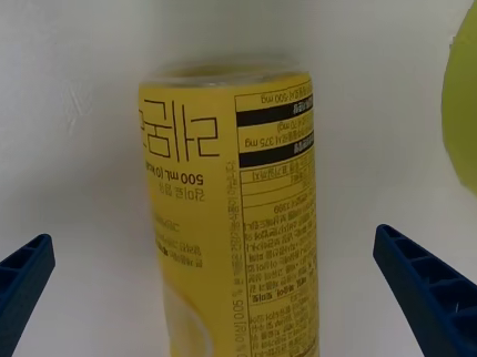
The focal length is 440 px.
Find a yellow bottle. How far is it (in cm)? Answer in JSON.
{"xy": [232, 175], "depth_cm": 13.6}
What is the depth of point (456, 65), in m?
0.23
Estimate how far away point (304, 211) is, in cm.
15.0
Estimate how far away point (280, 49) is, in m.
0.20
